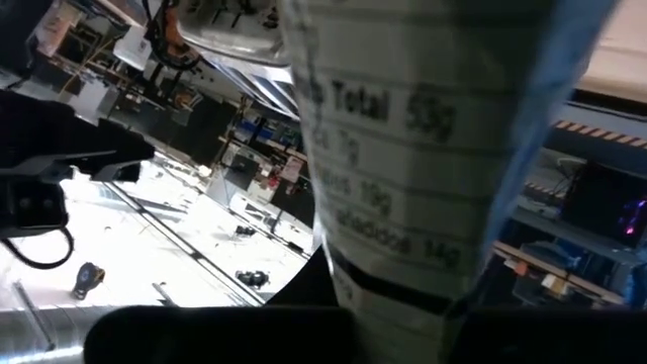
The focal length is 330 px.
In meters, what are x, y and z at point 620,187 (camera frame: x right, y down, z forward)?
(2.359, 0.019, 2.593)

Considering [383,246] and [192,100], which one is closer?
[383,246]

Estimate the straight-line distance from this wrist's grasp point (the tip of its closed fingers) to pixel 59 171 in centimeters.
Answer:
30.1

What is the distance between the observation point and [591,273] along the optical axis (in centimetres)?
276.6

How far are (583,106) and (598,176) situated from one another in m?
2.904

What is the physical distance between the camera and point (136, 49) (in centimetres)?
478.7

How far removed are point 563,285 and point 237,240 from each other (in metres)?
3.723

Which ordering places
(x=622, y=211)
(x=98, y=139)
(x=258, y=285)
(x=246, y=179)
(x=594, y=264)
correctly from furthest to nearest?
(x=246, y=179), (x=258, y=285), (x=594, y=264), (x=622, y=211), (x=98, y=139)

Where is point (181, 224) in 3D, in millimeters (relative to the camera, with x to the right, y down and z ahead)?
(-1947, 538, 4411)

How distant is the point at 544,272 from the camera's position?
2.945m

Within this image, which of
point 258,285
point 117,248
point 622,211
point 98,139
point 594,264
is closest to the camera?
point 98,139

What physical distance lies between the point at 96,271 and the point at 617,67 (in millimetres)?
3989

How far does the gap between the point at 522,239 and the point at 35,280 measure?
450.7 cm

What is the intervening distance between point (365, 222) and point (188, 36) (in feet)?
1.612

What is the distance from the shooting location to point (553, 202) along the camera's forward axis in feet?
9.670

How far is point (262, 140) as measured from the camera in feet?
15.217

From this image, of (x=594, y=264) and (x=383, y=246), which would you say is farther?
(x=594, y=264)

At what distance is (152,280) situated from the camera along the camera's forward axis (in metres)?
3.521

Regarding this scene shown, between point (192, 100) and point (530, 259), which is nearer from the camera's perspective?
point (530, 259)

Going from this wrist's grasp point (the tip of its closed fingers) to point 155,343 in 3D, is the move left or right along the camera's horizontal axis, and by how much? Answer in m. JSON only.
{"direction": "left", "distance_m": 0.029}

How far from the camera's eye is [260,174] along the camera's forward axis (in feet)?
15.086

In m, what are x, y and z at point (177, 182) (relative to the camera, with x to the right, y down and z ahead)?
(-2.173, -0.039, 4.790)

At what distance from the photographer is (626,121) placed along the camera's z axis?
1.458 feet

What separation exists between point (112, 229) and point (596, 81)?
14.540ft

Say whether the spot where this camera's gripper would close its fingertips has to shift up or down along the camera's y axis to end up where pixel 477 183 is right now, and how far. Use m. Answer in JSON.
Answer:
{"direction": "up", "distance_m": 0.019}

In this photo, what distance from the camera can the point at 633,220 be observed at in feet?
8.289

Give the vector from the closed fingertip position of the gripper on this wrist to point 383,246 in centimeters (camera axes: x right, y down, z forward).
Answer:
(0.1, -0.7, -4.7)
